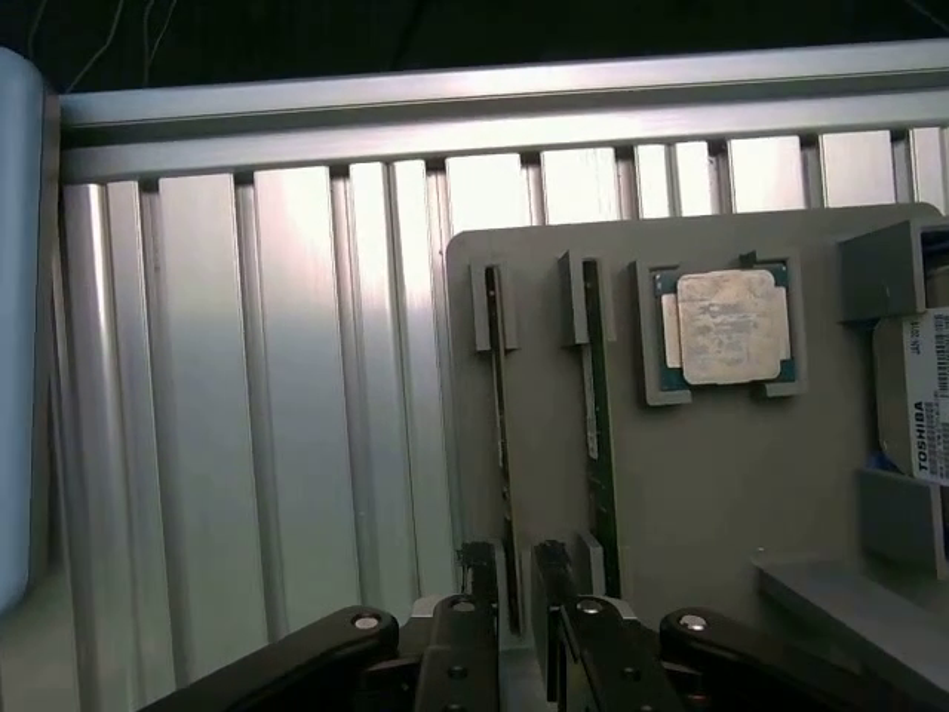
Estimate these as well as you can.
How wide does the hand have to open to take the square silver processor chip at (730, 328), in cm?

4.2 cm.

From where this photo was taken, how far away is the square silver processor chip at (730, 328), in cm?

22.3 cm.

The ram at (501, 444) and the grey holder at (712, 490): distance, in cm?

8.8 cm.

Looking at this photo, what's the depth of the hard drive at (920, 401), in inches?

8.2 in.

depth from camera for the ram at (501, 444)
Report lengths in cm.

23.0 cm.

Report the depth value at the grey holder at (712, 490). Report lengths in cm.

23.6 cm.

